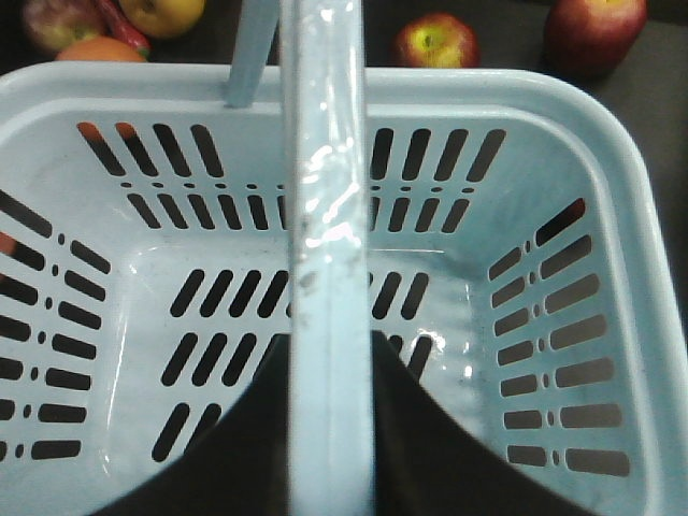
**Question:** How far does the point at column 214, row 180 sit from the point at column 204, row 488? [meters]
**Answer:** 0.231

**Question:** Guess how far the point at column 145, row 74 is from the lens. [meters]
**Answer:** 0.218

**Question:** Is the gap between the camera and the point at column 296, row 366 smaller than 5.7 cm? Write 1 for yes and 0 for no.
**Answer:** 0

